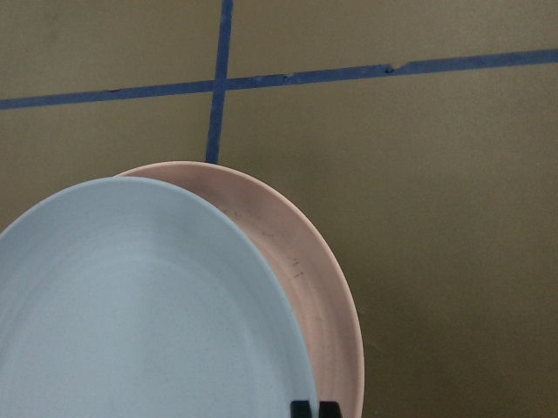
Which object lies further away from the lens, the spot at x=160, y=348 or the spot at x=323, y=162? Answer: The spot at x=323, y=162
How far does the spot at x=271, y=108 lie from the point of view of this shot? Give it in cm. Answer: About 29.2cm
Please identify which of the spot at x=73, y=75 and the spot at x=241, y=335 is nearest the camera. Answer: The spot at x=241, y=335
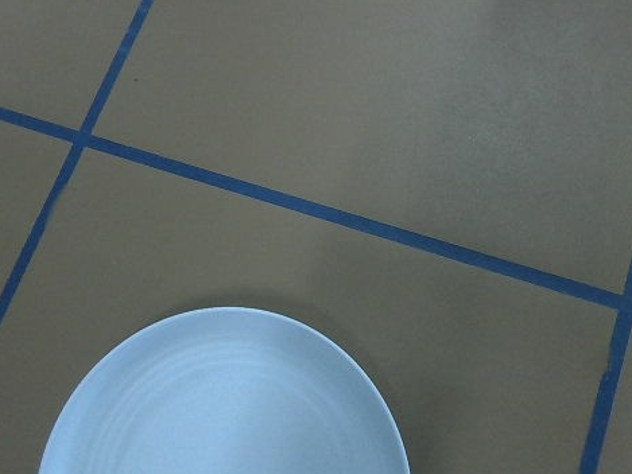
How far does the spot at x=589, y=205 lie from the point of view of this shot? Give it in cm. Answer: About 41.3cm
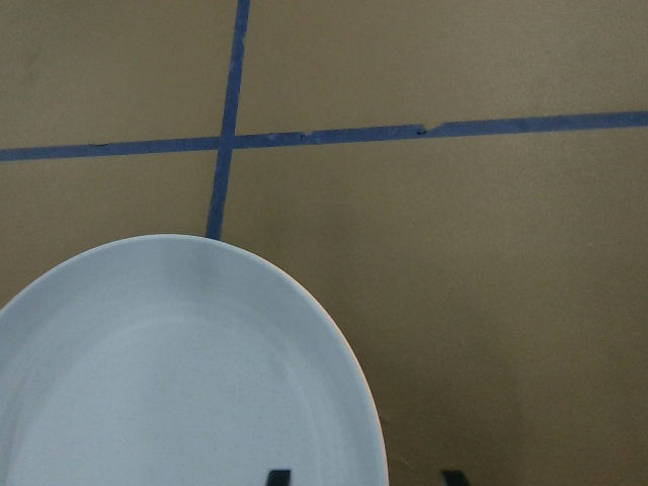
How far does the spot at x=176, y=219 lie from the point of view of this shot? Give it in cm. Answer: About 29.2cm
